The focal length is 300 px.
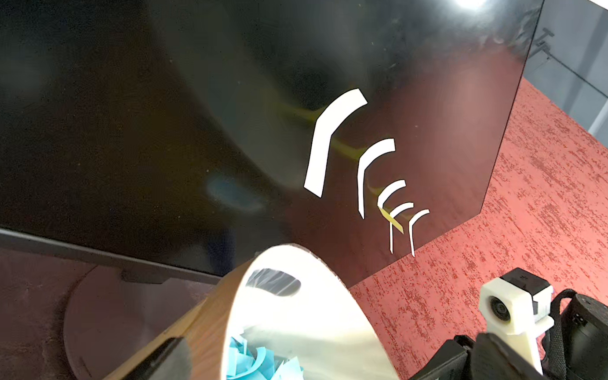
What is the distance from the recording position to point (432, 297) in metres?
0.81

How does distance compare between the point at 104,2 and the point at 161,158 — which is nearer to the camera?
the point at 104,2

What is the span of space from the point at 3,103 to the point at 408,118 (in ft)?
0.75

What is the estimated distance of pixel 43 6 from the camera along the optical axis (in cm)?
10.9

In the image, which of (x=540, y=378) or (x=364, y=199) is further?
(x=364, y=199)

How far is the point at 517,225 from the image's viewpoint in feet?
2.48

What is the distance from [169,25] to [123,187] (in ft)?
0.32

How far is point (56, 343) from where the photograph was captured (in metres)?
0.35

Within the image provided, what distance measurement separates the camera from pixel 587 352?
0.805 feet

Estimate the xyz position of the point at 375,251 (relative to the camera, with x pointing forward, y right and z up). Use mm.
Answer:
(480, 119, -94)

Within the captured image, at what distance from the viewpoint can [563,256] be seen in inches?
27.15

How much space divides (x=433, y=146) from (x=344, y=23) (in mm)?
173

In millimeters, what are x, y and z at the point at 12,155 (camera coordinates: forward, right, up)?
(147, -130, 15)

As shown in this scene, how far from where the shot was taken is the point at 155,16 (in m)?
0.12

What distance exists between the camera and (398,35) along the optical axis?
166mm

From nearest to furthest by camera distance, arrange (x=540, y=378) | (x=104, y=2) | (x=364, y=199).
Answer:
(x=540, y=378), (x=104, y=2), (x=364, y=199)

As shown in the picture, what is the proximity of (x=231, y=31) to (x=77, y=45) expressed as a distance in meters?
0.06

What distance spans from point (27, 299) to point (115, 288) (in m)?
0.09

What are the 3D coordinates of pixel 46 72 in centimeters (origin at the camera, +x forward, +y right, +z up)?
(12.5, -10.0, 4.3)

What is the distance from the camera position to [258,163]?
21.1 cm

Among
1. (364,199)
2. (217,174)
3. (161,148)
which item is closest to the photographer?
(161,148)

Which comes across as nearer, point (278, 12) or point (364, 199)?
point (278, 12)

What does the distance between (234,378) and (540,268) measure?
2.663ft
